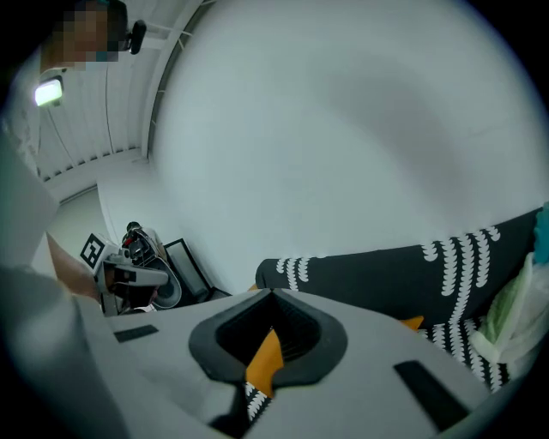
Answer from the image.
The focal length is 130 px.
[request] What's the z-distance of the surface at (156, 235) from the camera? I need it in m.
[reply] approx. 1.153m
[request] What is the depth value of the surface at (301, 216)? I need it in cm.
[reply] approx. 51.8cm
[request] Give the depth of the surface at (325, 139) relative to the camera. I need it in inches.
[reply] approx. 14.5in
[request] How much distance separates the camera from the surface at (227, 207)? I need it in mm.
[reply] approx. 791mm
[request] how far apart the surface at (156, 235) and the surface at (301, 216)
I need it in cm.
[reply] approx. 158.3cm
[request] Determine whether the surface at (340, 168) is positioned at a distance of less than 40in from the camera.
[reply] yes
